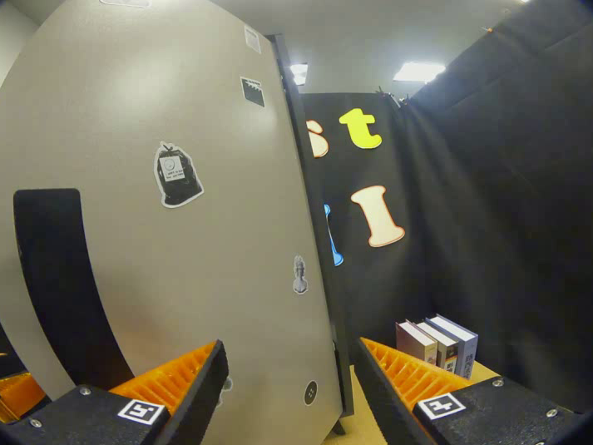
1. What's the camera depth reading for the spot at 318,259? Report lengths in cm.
37.6
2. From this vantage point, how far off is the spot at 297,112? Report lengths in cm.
37.0
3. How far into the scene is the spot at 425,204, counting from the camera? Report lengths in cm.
110.9
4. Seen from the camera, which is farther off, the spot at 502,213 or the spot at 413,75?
spot at 413,75
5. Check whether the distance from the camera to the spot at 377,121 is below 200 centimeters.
Yes.
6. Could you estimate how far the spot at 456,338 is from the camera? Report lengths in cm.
41.7
